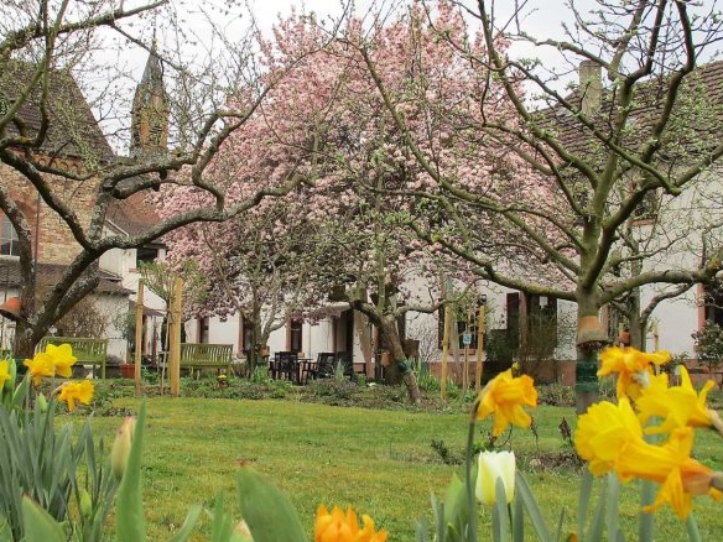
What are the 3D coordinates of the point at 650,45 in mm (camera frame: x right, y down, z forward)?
(1682, -1322, 5350)

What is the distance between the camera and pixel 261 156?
21449mm

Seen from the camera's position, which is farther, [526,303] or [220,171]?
[526,303]

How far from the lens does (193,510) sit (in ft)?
4.41

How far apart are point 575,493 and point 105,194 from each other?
5.27m

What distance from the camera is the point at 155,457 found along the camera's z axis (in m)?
6.21

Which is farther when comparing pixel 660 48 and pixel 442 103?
pixel 442 103

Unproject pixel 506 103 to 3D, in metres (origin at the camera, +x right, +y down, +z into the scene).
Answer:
(2.81, -3.26, 17.52)

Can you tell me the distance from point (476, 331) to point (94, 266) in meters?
17.0

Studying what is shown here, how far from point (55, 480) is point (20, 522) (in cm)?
22

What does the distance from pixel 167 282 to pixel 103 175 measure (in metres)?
9.60

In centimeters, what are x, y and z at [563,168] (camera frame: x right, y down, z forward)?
(155, -79, 699)

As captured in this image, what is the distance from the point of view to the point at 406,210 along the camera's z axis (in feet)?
24.3

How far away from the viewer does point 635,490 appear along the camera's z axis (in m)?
5.60

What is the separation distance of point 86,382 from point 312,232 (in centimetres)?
1847

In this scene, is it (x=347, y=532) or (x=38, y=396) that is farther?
(x=38, y=396)

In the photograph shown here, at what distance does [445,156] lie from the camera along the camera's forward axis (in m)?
17.8

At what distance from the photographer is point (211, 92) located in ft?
33.4

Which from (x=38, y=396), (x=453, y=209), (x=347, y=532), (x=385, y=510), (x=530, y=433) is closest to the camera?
(x=347, y=532)

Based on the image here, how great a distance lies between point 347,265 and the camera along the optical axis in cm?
2081

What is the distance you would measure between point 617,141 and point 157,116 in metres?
6.29

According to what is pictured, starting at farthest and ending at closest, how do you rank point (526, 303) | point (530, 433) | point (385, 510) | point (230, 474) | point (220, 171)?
1. point (526, 303)
2. point (220, 171)
3. point (530, 433)
4. point (230, 474)
5. point (385, 510)

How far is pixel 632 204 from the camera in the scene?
18.1ft
